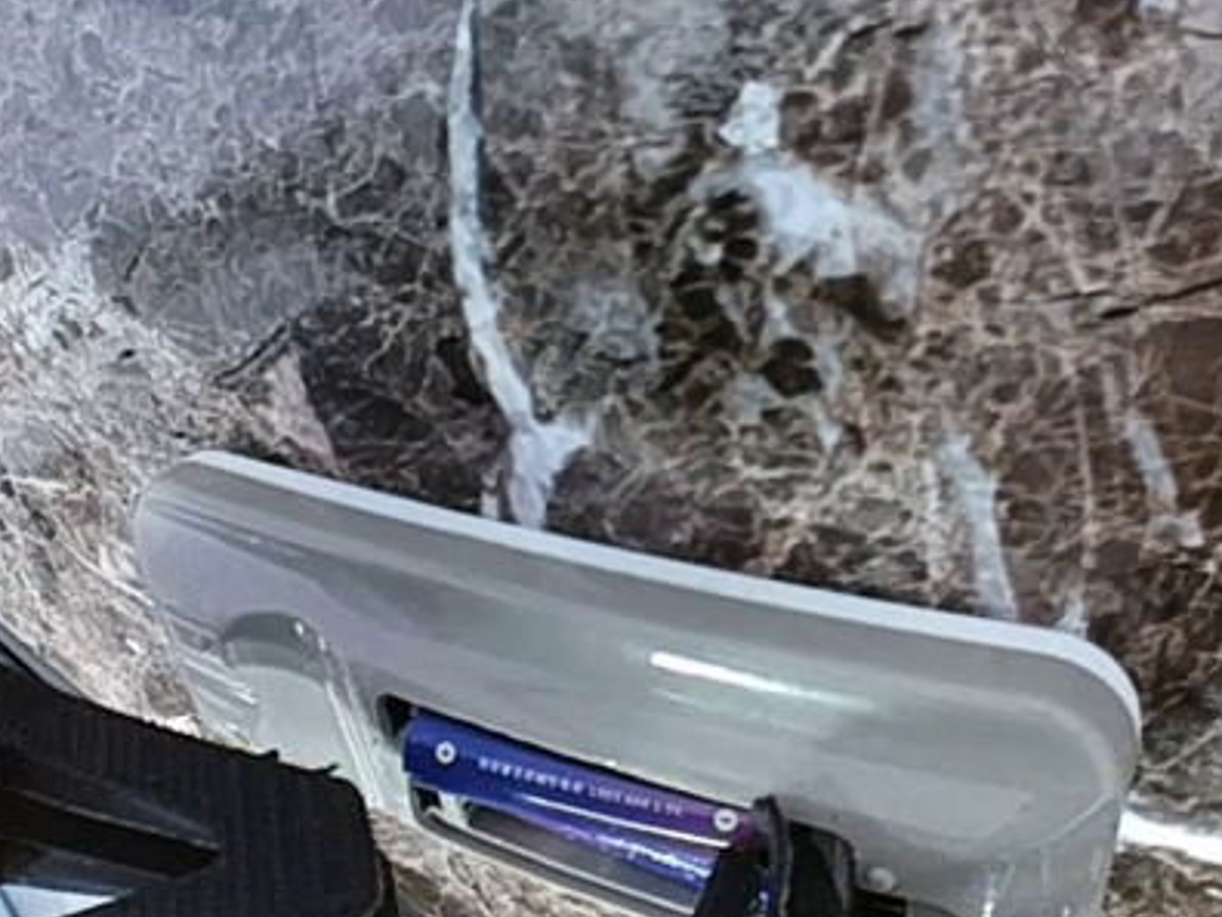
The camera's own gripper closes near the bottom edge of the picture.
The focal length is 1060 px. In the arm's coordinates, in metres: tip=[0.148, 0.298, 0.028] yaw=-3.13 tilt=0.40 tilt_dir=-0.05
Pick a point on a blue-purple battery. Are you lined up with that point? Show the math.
Blue-purple battery: at (665, 832)
Where the gripper would land: (845, 740)
Offset right in the image: about -0.012 m
Offset up in the image: about 0.001 m
Image right, in the arm's axes = (cos(yaw), sin(yaw)) = (cos(-3.13), sin(-3.13)) = (-1.000, -0.012)
Image up, in the arm's axes = (-sin(yaw), cos(yaw)) = (0.012, -1.000)
Move = offset right * image right + offset up * image up = -0.012 * (-1.000, -0.012) + 0.001 * (0.012, -1.000) = (0.012, -0.001) m
Goal = tip + move = (0.148, 0.298) + (0.012, -0.001) = (0.160, 0.297) m
Length of the move = sqrt(0.012^2 + (-0.001)^2) = 0.012 m
Lined up (within 0.02 m)? 0.012 < 0.02, so yes
